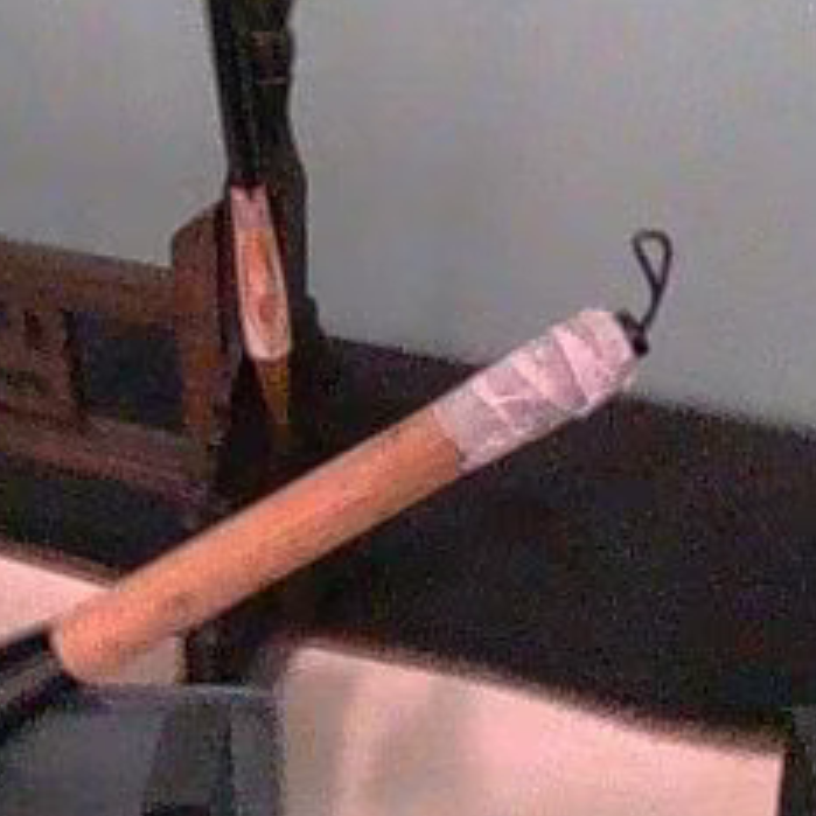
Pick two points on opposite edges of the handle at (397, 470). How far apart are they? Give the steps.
Physical size ~ 11.4 cm
Edges: (67, 664), (627, 337)
Size in the image = sqrt((627 - 67)**2 + (664 - 337)**2) = 648 px
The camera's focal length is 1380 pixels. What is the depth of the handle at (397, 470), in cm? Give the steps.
Distance from the camera = focal length * physical size / size in the image = 1380 * 11.4 / 648 = 24.3 cm
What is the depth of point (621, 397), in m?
0.473
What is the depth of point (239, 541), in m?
0.238
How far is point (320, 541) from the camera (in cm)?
23.7
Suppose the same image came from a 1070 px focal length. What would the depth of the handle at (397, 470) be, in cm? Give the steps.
Distance from the camera = focal length * physical size / size in the image = 1070 * 11.4 / 648 = 18.8 cm
